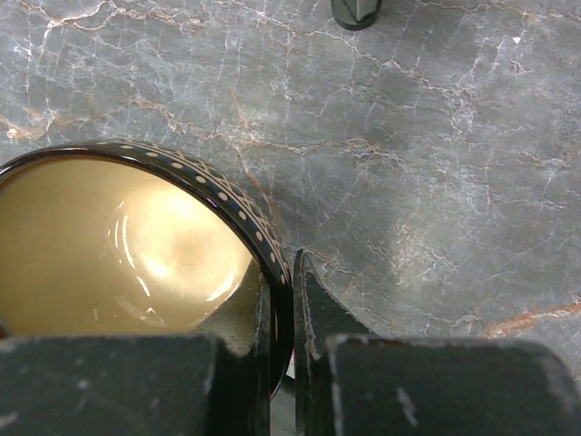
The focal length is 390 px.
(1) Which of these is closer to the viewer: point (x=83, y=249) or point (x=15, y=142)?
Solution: Point (x=83, y=249).
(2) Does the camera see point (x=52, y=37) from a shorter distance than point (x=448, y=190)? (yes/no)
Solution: No.
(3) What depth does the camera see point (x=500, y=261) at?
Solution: Approximately 181 mm.
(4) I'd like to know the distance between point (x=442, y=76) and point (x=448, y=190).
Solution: Approximately 52 mm.
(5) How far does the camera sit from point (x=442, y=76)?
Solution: Approximately 181 mm.
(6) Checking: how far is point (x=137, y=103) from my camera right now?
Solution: Approximately 209 mm.
